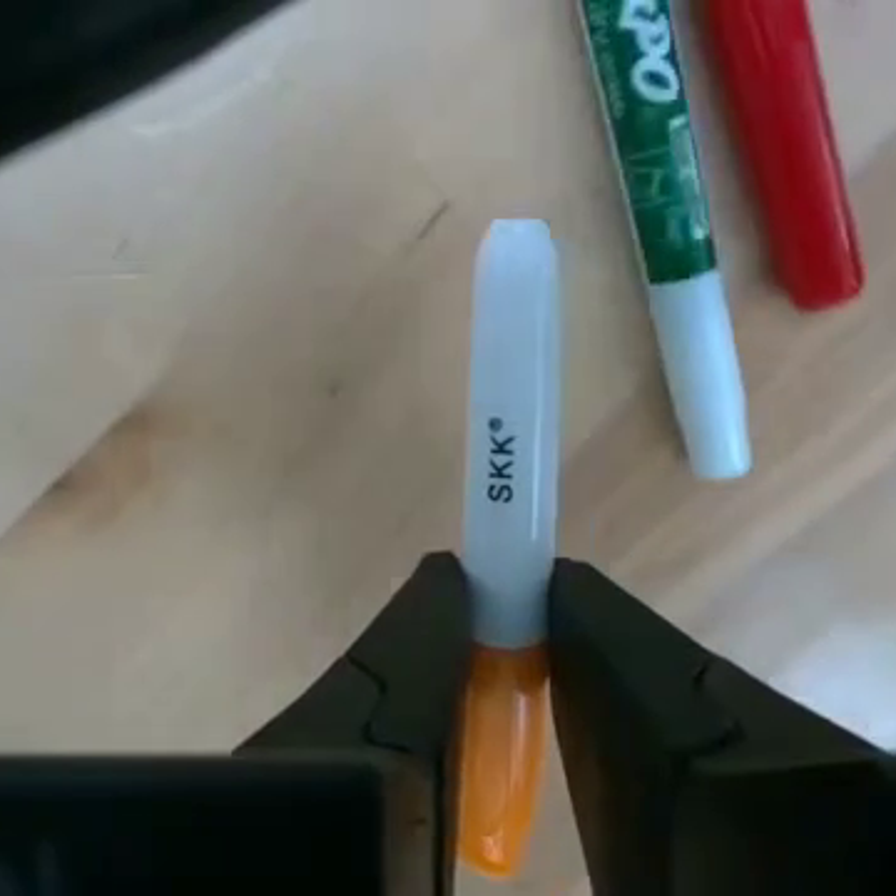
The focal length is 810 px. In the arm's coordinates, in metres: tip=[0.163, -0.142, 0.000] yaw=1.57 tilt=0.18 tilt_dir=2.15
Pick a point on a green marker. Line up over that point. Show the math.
Green marker: at (633, 41)
Going straight down, the gripper lands at: (510, 595)
Gap right in the image ≈ 0.015 m
Gap up in the image ≈ 0.070 m
Image right, in the arm's axes = (cos(yaw), sin(yaw)) = (cos(1.57), sin(1.57)) = (0.001, 1.000)
Image up, in the arm's axes = (-sin(yaw), cos(yaw)) = (-1.000, 0.001)
Move = gap right × image right + gap up × image up = 0.015 × (0.001, 1.000) + 0.070 × (-1.000, 0.001) = (-0.070, 0.015) m
Target = tip + move = (0.163, -0.142) + (-0.070, 0.015) = (0.093, -0.127) m
Distance to move = √((-0.070)² + 0.015²) = 0.072 m
Lined up already (within 0.02 m)? 0.072 ≥ 0.02, so no
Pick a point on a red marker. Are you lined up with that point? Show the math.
Red marker: at (765, 48)
Going straight down, the gripper lands at: (510, 595)
Gap right in the image ≈ 0.033 m
Gap up in the image ≈ 0.070 m
Image right, in the arm's axes = (cos(yaw), sin(yaw)) = (cos(1.57), sin(1.57)) = (0.001, 1.000)
Image up, in the arm's axes = (-sin(yaw), cos(yaw)) = (-1.000, 0.001)
Move = gap right × image right + gap up × image up = 0.033 × (0.001, 1.000) + 0.070 × (-1.000, 0.001) = (-0.070, 0.033) m
Target = tip + move = (0.163, -0.142) + (-0.070, 0.033) = (0.093, -0.109) m
Distance to move = √((-0.070)² + 0.033²) = 0.077 m
Lined up (within 0.02 m)? 0.077 ≥ 0.02, so no
